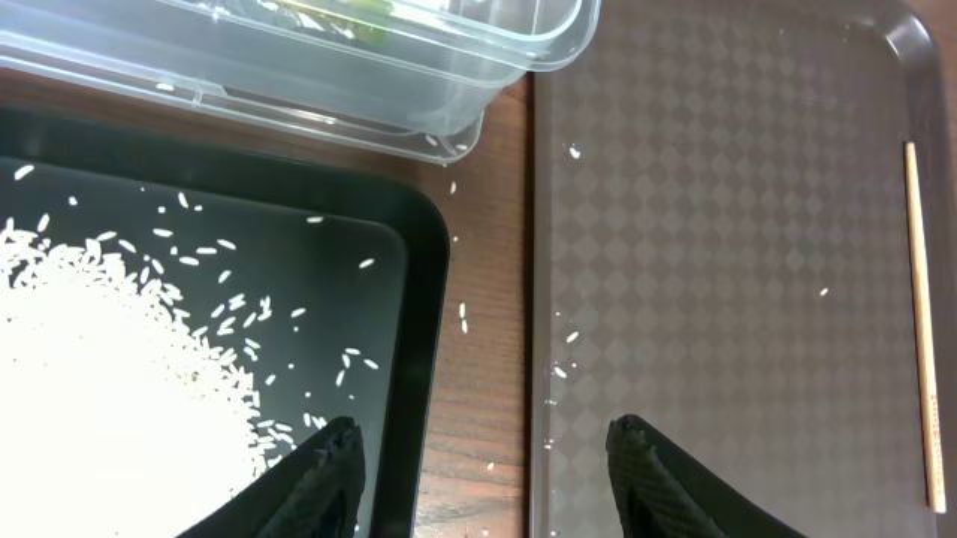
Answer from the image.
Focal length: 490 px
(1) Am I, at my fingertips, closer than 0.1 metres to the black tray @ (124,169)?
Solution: no
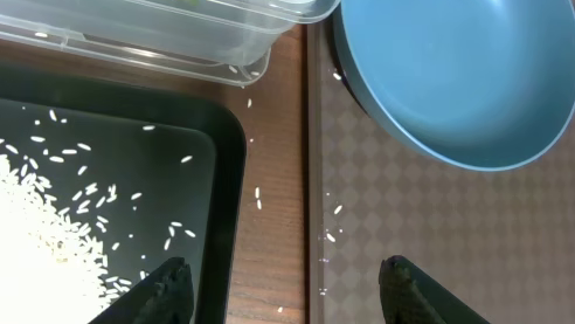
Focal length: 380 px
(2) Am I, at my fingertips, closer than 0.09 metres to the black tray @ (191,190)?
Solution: no
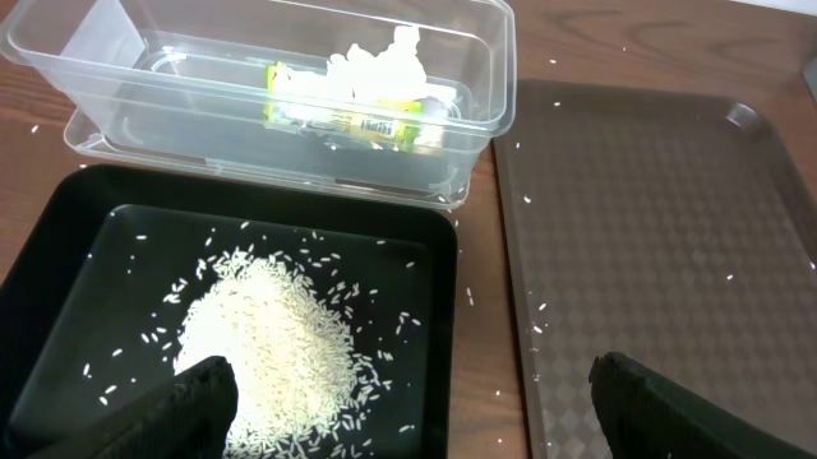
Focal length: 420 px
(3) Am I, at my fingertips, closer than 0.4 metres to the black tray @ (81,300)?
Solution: yes
